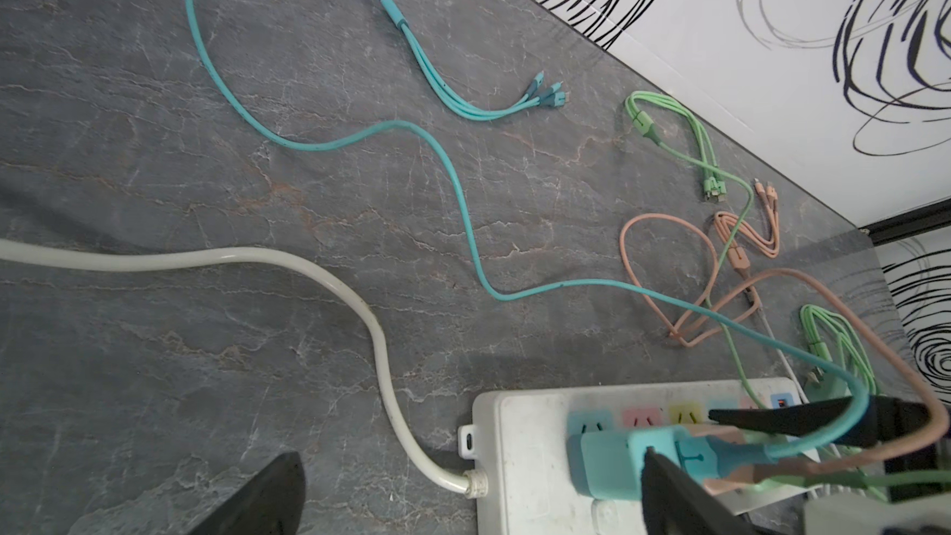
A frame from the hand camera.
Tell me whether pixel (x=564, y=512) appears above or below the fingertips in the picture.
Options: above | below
below
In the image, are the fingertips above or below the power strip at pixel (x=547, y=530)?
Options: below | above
above
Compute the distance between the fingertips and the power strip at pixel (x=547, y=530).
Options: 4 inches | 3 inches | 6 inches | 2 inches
4 inches
